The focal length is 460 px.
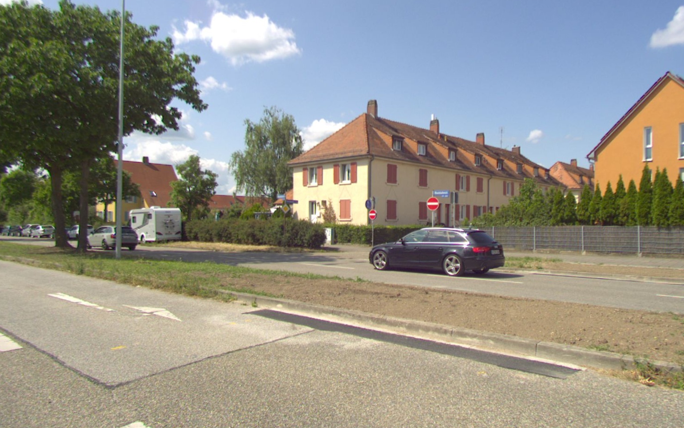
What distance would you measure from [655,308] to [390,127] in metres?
34.3

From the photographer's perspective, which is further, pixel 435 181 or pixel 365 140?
pixel 435 181

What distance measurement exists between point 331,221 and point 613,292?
24526mm

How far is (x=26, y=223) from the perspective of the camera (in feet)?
219

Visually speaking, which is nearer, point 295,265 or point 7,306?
point 7,306

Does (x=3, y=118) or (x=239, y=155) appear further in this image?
(x=239, y=155)

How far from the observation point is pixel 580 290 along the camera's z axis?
1060 cm

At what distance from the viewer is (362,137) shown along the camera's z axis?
36.1 m

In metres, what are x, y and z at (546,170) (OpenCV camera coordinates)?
(26.25, -5.42, 58.56)

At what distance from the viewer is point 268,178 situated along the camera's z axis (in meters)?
49.1

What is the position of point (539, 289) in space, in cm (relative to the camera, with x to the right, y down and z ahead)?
(456, 169, 1055)

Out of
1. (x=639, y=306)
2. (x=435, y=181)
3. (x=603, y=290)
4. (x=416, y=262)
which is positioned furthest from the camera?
(x=435, y=181)

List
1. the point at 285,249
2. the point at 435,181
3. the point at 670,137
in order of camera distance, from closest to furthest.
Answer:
the point at 285,249
the point at 670,137
the point at 435,181

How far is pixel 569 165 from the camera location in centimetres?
7400

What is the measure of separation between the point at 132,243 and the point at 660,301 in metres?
25.6

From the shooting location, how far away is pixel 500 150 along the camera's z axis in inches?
2243

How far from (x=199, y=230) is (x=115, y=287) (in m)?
25.1

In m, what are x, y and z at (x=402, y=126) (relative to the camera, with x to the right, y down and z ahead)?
(5.62, -7.85, 42.88)

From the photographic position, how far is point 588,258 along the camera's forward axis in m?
18.9

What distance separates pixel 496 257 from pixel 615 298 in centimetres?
372

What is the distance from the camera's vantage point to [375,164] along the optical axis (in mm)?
34169

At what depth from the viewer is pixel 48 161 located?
23070 mm

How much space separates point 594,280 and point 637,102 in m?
24.1
